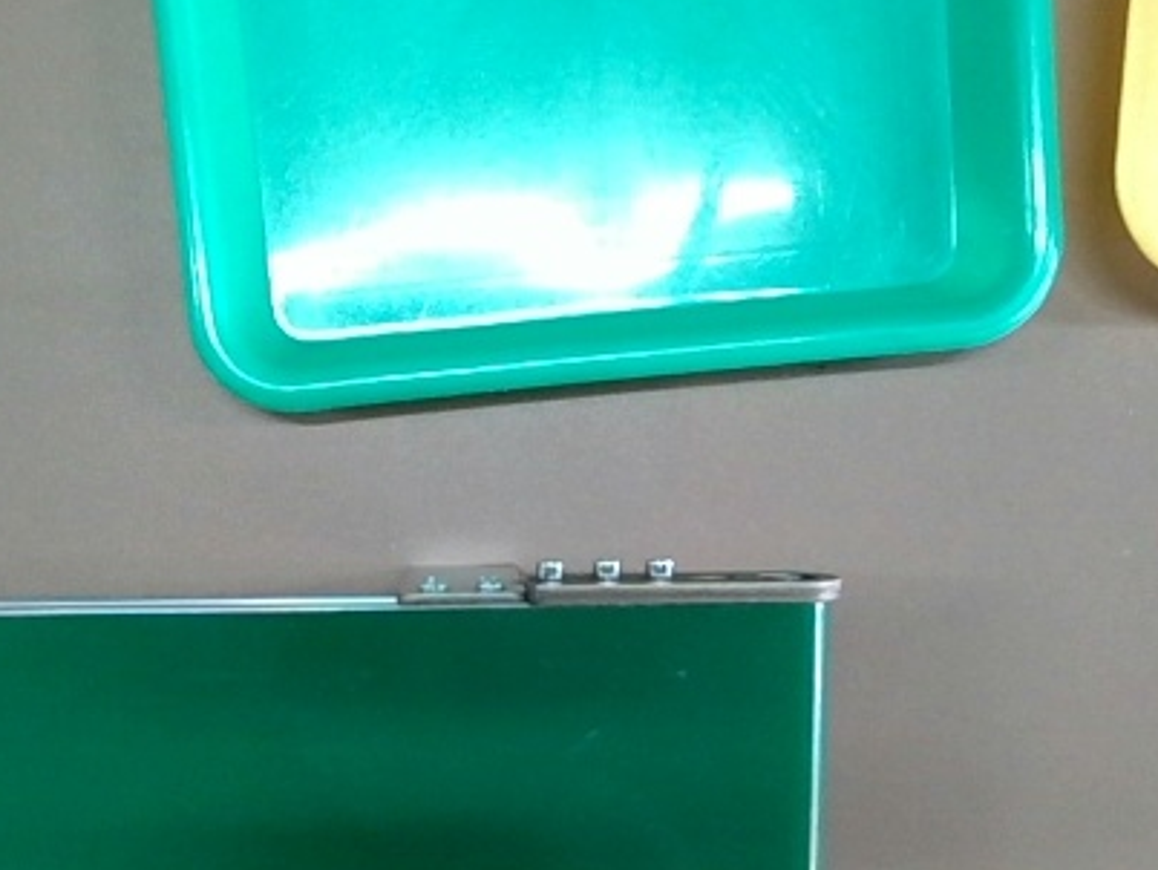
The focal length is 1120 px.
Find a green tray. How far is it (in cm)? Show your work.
Position in the image: (615, 122)
Opposite edges: (171, 140), (1055, 109)
Apparent size = sqrt((1055 - 171)^2 + (140 - 109)^2) = 885 px
True size ≈ 25.2 cm
Distance = focal length * true size / apparent size = 1120 * 25.2 / 885 = 31.9 cm
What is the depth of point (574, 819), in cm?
29.3
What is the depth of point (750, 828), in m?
0.293
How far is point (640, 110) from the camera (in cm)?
33.7
